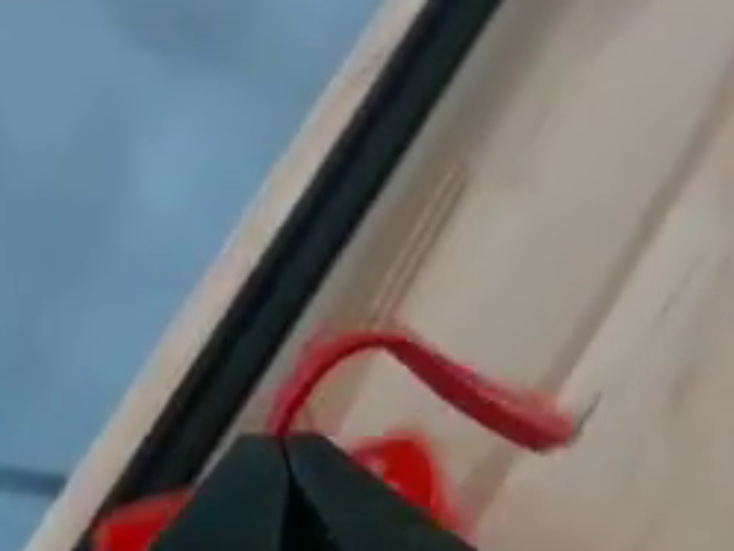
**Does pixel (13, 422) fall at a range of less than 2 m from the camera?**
yes

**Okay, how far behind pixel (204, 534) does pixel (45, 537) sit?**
0.28 m

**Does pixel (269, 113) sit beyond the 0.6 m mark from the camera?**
yes

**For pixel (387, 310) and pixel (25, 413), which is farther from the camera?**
pixel (25, 413)

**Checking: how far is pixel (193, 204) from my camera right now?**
1.38 m

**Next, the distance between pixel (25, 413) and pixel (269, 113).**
0.56 m

